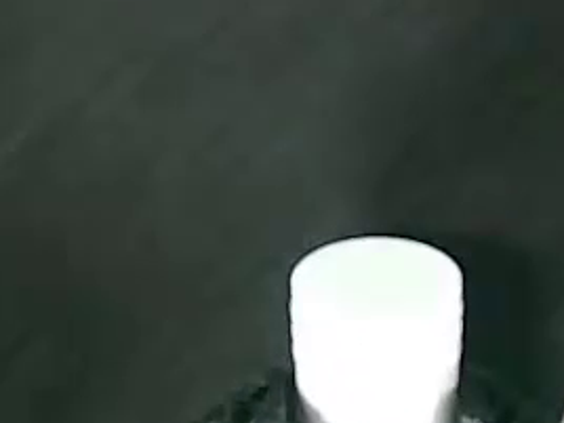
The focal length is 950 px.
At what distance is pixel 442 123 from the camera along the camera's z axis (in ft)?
0.41

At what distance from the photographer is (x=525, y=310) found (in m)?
0.14

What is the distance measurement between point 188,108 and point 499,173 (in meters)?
0.04

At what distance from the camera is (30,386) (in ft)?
0.55

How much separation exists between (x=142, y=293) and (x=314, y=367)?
0.04 metres

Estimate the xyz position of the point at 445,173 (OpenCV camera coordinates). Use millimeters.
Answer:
(22, -5, 130)

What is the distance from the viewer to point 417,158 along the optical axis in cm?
12.9

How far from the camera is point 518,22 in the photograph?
0.12 meters

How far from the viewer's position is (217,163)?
0.14 meters

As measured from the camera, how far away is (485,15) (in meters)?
0.12

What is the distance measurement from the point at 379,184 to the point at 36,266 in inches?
2.15

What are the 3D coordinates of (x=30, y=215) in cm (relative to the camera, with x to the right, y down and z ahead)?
(-3.6, 0.1, 14.6)

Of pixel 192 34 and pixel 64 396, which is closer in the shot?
pixel 192 34

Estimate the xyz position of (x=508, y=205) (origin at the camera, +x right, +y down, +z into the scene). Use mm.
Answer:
(31, -1, 131)

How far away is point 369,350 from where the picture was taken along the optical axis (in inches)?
4.34

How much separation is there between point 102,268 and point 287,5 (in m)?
0.05

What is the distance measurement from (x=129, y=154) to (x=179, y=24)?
0.02 meters

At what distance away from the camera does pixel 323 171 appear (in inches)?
5.24

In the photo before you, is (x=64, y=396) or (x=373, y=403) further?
(x=64, y=396)

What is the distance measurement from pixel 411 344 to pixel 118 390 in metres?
0.07
